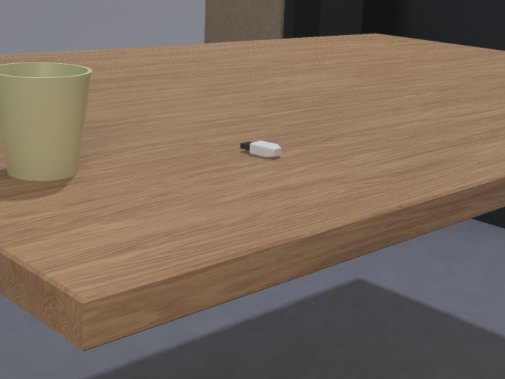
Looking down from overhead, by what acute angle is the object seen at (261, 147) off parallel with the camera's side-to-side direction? Approximately 37 degrees
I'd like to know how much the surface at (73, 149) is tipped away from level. Approximately 82 degrees
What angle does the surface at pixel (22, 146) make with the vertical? Approximately 8 degrees
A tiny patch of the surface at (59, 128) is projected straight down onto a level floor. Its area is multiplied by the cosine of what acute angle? Approximately 82 degrees
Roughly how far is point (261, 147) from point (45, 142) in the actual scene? Approximately 190 mm
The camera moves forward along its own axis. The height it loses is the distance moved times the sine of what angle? Approximately 17 degrees
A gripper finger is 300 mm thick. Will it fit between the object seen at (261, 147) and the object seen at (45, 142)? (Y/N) N
